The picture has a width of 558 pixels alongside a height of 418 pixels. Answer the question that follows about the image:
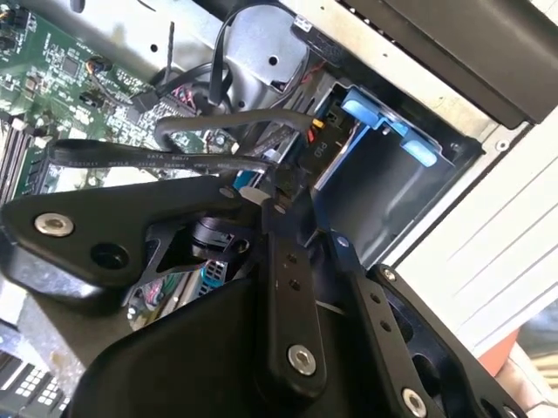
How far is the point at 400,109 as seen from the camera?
0.481 ft

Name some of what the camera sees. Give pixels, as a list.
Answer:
- black wire [175, 158]

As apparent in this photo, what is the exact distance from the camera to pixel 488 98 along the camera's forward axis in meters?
0.131

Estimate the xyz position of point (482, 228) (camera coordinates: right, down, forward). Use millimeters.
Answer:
(204, 20, 341)

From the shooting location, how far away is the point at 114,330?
0.066 meters

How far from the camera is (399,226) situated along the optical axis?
176 mm

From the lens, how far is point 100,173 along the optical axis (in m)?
0.313

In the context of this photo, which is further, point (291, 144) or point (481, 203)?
point (481, 203)

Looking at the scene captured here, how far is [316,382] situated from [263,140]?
0.529 ft

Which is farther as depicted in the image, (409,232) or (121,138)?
(121,138)

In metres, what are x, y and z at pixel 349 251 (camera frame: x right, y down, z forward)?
(0.024, 0.014, 0.115)

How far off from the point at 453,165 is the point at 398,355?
11.2 centimetres

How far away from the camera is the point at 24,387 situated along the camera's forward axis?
317mm

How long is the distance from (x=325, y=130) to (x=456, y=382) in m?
0.103

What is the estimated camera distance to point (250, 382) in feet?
0.209

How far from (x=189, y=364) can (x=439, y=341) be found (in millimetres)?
67

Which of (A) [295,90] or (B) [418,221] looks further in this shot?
(A) [295,90]

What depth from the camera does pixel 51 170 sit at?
31.3 cm
